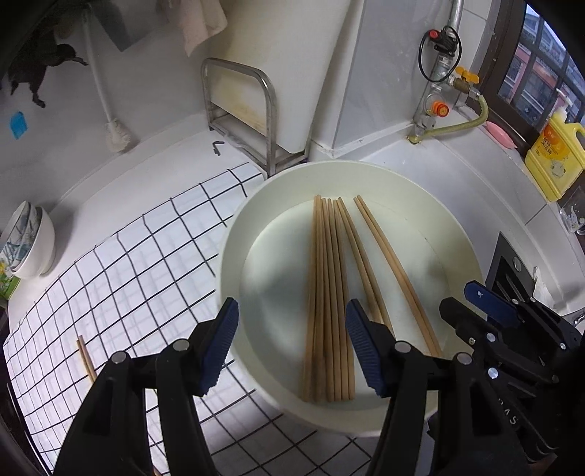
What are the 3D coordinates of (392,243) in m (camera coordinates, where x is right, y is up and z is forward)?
(0.131, 0.003, 0.272)

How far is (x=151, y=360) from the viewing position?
6.7 centimetres

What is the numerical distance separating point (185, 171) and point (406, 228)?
0.368 meters

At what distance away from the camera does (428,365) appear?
0.064 metres

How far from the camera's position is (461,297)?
21.9 centimetres

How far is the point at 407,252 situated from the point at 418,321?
0.302ft

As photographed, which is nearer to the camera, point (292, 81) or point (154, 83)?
point (292, 81)

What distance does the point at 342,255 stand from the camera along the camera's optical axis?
0.253 metres

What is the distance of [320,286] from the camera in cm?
23.2

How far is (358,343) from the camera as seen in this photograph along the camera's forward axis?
0.095 m

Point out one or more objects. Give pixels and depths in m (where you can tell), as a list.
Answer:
- loose chopstick [86,360]
- yellow bottle [556,153]
- steel rack [249,109]: 0.285 m
- black-grid white mat [128,278]: 0.240 m
- round white basin [241,227]: 0.215 m

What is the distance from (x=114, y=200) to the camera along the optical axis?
0.307 m

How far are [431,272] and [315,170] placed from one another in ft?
0.661

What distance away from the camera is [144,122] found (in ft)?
1.007

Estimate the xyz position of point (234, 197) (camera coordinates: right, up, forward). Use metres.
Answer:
(-0.080, 0.067, 0.300)

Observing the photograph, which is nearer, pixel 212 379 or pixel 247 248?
pixel 212 379

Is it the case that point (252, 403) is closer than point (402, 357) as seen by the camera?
No

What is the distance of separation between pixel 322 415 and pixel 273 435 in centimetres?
7.9
